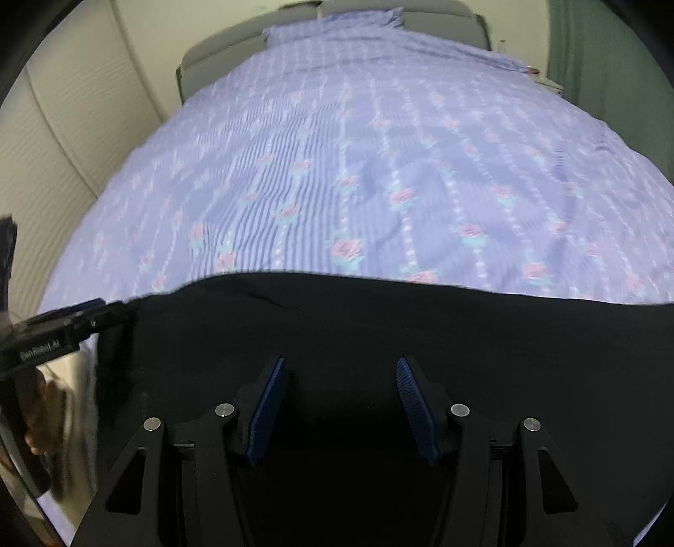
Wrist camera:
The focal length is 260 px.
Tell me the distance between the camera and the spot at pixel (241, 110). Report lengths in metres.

0.492 m

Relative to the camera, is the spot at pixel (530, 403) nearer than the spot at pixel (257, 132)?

yes

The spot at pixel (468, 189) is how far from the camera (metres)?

0.220 m

